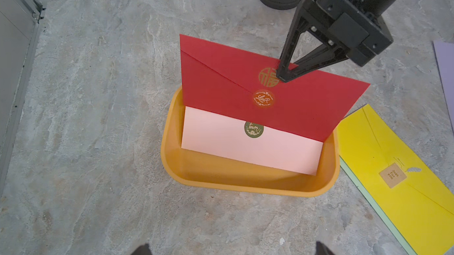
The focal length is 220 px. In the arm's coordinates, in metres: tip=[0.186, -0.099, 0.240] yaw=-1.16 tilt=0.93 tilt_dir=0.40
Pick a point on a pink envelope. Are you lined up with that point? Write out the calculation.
Pink envelope: pixel (251, 142)
Going straight down, the gripper lands at: (232, 243)
Error right in the image: about 0.030 m
Error up in the image: about 0.132 m
Image right, in the arm's axes = (cos(yaw), sin(yaw)) = (cos(-1.16), sin(-1.16)) = (0.399, -0.917)
Image up, in the arm's axes = (-sin(yaw), cos(yaw)) = (0.917, 0.399)
Move = error right * image right + error up * image up = 0.030 * (0.399, -0.917) + 0.132 * (0.917, 0.399) = (0.133, 0.025) m
Goal = tip + move = (0.186, -0.099) + (0.133, 0.025) = (0.319, -0.074) m
Length of the move = sqrt(0.133^2 + 0.025^2) = 0.135 m
Lined up (within 0.02 m)? 0.135 >= 0.02, so no
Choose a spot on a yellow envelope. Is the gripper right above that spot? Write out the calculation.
Yellow envelope: pixel (404, 179)
Going straight down, the gripper lands at: (232, 243)
Error right in the image: about 0.266 m
Error up in the image: about 0.082 m
Image right, in the arm's axes = (cos(yaw), sin(yaw)) = (cos(-1.16), sin(-1.16)) = (0.399, -0.917)
Image up, in the arm's axes = (-sin(yaw), cos(yaw)) = (0.917, 0.399)
Move = error right * image right + error up * image up = 0.266 * (0.399, -0.917) + 0.082 * (0.917, 0.399) = (0.181, -0.211) m
Goal = tip + move = (0.186, -0.099) + (0.181, -0.211) = (0.367, -0.310) m
Length of the move = sqrt(0.181^2 + (-0.211)^2) = 0.278 m
Lined up (within 0.02 m)? 0.278 >= 0.02, so no
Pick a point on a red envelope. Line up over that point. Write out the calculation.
Red envelope: pixel (268, 90)
Going straight down, the gripper lands at: (232, 243)
Error right in the image: about 0.049 m
Error up in the image: about 0.176 m
Image right, in the arm's axes = (cos(yaw), sin(yaw)) = (cos(-1.16), sin(-1.16)) = (0.399, -0.917)
Image up, in the arm's axes = (-sin(yaw), cos(yaw)) = (0.917, 0.399)
Move = error right * image right + error up * image up = 0.049 * (0.399, -0.917) + 0.176 * (0.917, 0.399) = (0.181, 0.025) m
Goal = tip + move = (0.186, -0.099) + (0.181, 0.025) = (0.367, -0.074) m
Length of the move = sqrt(0.181^2 + 0.025^2) = 0.183 m
Already lined up (within 0.02 m)? 0.183 >= 0.02, so no
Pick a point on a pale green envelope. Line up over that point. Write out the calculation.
Pale green envelope: pixel (392, 228)
Going straight down, the gripper lands at: (232, 243)
Error right in the image: about 0.229 m
Error up in the image: about 0.017 m
Image right, in the arm's axes = (cos(yaw), sin(yaw)) = (cos(-1.16), sin(-1.16)) = (0.399, -0.917)
Image up, in the arm's axes = (-sin(yaw), cos(yaw)) = (0.917, 0.399)
Move = error right * image right + error up * image up = 0.229 * (0.399, -0.917) + 0.017 * (0.917, 0.399) = (0.107, -0.203) m
Goal = tip + move = (0.186, -0.099) + (0.107, -0.203) = (0.293, -0.302) m
Length of the move = sqrt(0.107^2 + (-0.203)^2) = 0.229 m
Already lined up (within 0.02 m)? 0.229 >= 0.02, so no
